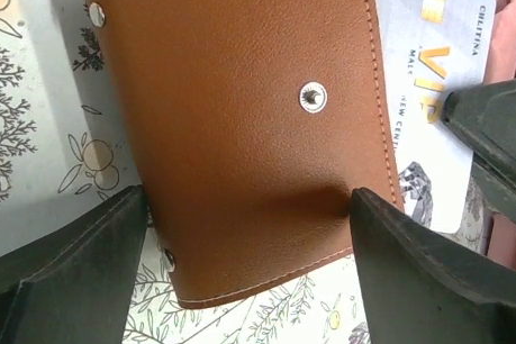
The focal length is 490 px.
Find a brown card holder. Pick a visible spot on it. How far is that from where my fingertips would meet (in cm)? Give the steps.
Where the fingertips would meet: at (249, 196), depth: about 14.9 cm
Brown card holder: at (235, 17), depth: about 13.1 cm
Ahead = object depth - fingertip depth = 13.1 - 14.9 = -1.8 cm
Right of the fingertips: about -0.4 cm
Down from the fingertips: about -5.1 cm
Straight-line distance = sqrt(ahead^2 + right^2 + down^2) = sqrt((-1.8)^2 + (-0.4)^2 + (-5.1)^2) = 5.4 cm
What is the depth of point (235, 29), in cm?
13.2
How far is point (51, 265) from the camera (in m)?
0.085
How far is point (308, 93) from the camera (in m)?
0.141
